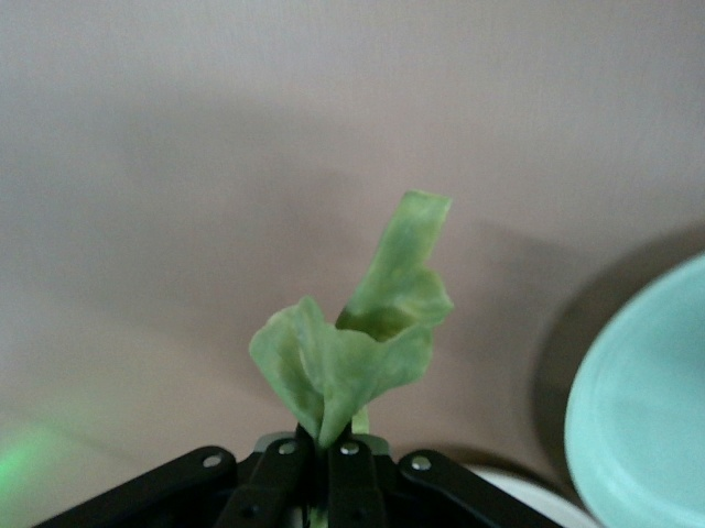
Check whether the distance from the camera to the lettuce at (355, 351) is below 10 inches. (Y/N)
Y
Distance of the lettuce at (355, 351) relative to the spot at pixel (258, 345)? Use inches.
1.3 inches
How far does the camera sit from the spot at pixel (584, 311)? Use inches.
8.7 inches
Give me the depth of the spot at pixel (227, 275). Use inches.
10.2 inches
